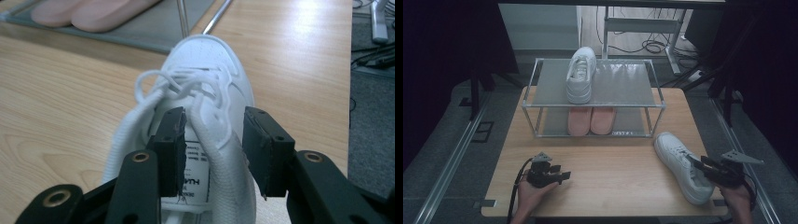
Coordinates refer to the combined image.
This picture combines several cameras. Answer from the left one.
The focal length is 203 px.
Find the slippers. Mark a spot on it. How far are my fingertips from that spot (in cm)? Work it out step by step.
Where the fingertips would meet: at (213, 123), depth ≈ 11.2 cm
Slippers: at (88, 11), depth ≈ 36.1 cm
Ahead = object depth - fingertip depth = 36.1 - 11.2 = 24.9 cm
Right of the fingertips ≈ -20.5 cm
Down from the fingertips ≈ -18.6 cm
Total distance = √(ahead² + right² + down²) = √(24.9² + (-20.5)² + (-18.6)²) = 37.2 cm
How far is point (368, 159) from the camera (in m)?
0.801
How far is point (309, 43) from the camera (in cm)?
29.5
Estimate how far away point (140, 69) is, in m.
0.299
